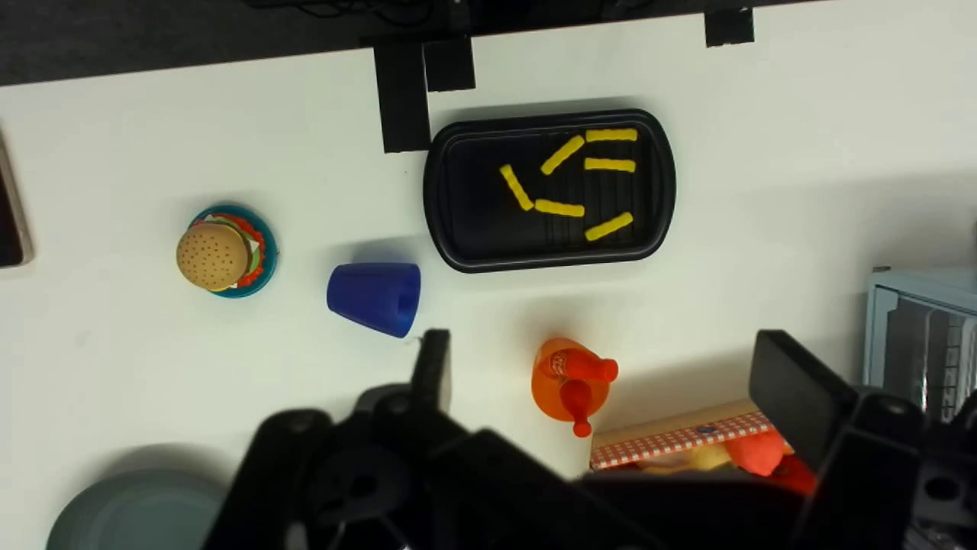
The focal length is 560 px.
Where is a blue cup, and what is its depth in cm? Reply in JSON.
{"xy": [375, 289], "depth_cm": 55.0}
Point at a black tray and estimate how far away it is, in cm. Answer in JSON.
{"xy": [493, 237], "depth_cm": 59.8}
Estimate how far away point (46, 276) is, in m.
0.60
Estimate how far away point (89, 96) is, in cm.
57.1
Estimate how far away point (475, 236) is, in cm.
59.8
